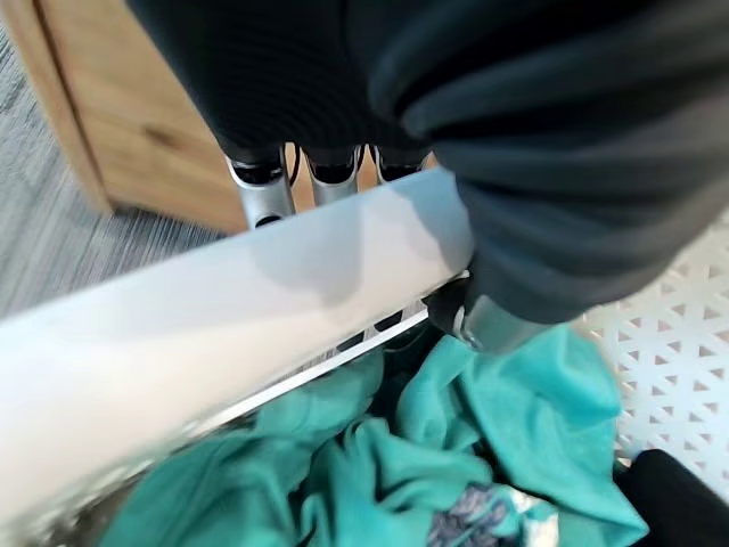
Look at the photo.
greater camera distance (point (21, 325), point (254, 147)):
point (254, 147)
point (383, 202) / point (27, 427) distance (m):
0.08
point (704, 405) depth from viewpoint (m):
0.17
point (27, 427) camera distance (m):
0.06
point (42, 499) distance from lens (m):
0.07
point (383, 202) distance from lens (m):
0.09
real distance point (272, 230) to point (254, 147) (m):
0.02
